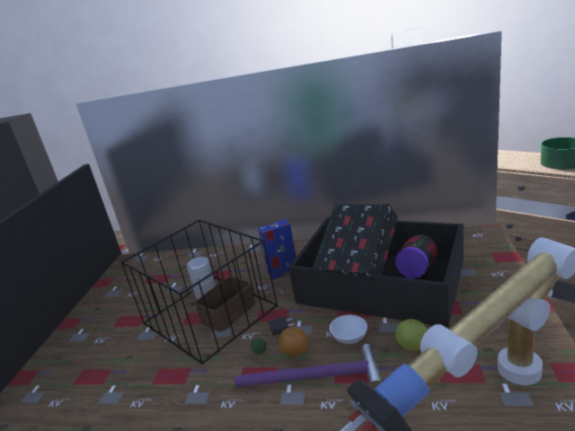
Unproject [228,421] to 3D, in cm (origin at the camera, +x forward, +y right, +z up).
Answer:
(94.0, -12.3, -43.0)

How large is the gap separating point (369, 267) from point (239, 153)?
27.09 inches

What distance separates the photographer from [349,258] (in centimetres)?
115.3

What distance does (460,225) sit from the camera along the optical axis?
1.274 m

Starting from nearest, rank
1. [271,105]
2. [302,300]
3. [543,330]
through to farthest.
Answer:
[543,330]
[302,300]
[271,105]

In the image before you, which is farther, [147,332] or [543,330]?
[147,332]

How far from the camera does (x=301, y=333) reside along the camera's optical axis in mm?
1069

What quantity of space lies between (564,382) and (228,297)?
83.4 centimetres

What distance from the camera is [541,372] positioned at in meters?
0.915

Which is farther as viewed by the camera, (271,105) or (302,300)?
(271,105)

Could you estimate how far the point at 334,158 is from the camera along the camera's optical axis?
60.83 inches

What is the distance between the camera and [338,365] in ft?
3.285

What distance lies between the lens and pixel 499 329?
3.496 ft

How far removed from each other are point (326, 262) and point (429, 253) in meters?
0.269

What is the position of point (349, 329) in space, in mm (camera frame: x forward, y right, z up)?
(1135, 154, -282)

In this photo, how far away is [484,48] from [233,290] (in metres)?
1.016

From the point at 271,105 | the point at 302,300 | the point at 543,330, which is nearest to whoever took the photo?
the point at 543,330

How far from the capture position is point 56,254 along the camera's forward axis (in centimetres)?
137.1

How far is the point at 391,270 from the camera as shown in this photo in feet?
4.390

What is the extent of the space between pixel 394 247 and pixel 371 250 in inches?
11.37

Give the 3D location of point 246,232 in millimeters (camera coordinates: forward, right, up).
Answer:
(1716, -156, -63)

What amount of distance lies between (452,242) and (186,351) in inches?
31.05

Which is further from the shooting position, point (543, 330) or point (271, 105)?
point (271, 105)
